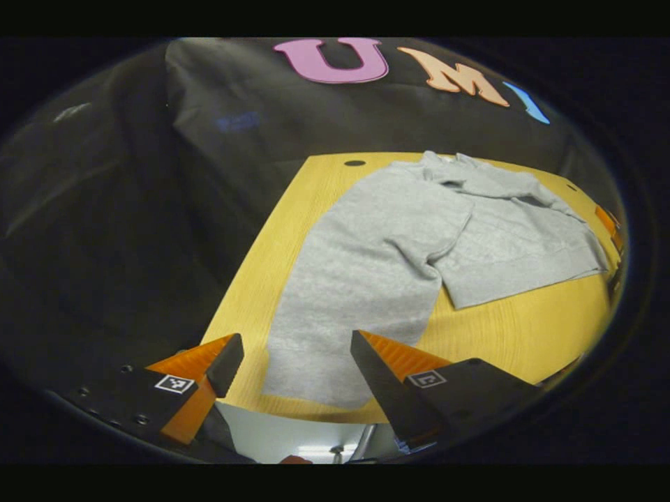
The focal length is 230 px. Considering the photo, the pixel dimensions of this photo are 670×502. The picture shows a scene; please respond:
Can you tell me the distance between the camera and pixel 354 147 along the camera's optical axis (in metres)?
0.625

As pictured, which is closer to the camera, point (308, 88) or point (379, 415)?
point (379, 415)

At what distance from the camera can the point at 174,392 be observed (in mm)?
50

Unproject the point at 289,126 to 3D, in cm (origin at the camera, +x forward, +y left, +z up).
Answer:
(55.3, 11.5, 41.8)

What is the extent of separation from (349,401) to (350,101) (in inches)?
27.61

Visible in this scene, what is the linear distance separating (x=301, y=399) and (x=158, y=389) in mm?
118

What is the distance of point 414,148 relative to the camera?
0.613 meters

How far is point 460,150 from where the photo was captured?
60.0 centimetres

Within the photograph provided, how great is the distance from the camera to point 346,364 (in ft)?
0.513

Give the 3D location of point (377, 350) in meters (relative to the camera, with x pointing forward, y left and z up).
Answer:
(0.112, -0.026, -0.062)

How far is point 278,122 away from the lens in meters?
0.535

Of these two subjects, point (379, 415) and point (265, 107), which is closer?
point (379, 415)

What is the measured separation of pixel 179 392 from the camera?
0.052 meters

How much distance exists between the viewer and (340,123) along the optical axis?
55.5cm

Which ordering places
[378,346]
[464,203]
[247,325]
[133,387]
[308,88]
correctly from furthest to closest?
[308,88]
[464,203]
[247,325]
[378,346]
[133,387]

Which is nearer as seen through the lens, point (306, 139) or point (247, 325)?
point (247, 325)

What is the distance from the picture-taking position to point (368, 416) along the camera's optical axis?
0.120m

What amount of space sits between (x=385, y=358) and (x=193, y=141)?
2.491 feet

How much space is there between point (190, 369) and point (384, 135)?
722 mm

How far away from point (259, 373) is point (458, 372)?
0.155m

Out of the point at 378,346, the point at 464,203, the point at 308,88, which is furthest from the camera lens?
the point at 308,88

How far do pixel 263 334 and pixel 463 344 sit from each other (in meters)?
0.183

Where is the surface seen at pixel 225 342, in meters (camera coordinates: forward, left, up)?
(0.114, 0.064, -0.065)
